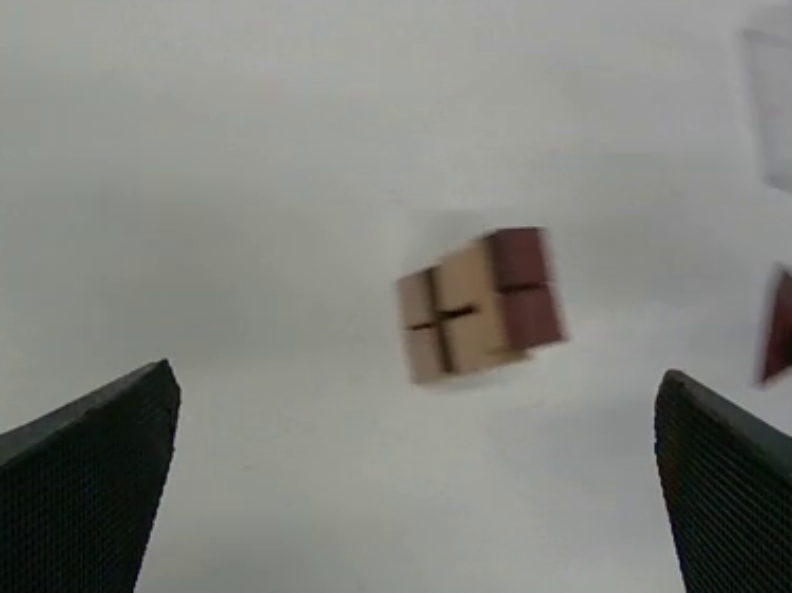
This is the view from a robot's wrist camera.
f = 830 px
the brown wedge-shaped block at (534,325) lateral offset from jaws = 50 mm to the right
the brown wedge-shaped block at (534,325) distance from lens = 426 mm
